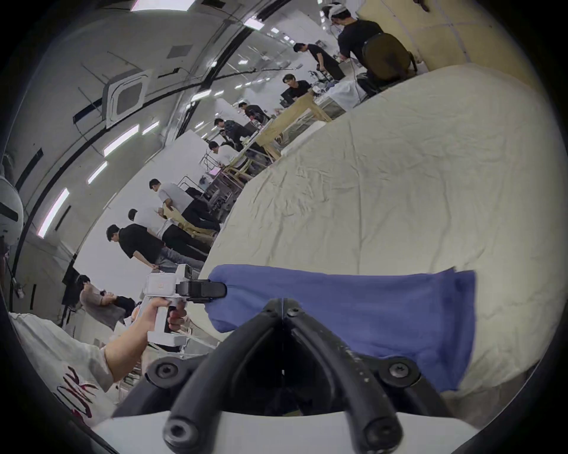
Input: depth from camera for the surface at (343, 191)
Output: 0.44 meters
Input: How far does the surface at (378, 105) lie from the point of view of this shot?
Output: 0.58 meters
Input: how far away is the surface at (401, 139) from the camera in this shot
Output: 0.36 meters
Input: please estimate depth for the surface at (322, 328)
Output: 0.07 meters
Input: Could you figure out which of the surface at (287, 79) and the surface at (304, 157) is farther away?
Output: the surface at (287, 79)
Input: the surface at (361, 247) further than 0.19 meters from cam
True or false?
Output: true
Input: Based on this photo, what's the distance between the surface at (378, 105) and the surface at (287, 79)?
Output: 2.75 meters
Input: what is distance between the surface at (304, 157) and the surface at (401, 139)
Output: 0.51 meters
